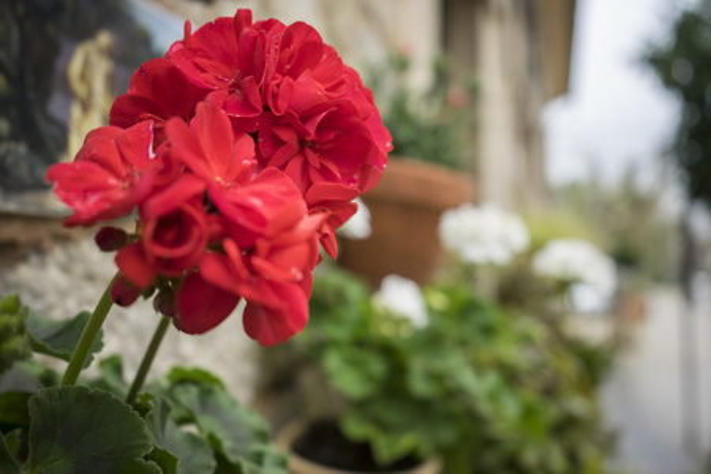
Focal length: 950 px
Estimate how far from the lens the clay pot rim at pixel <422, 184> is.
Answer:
around 159 cm
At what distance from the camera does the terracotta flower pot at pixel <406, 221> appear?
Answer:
around 163 cm
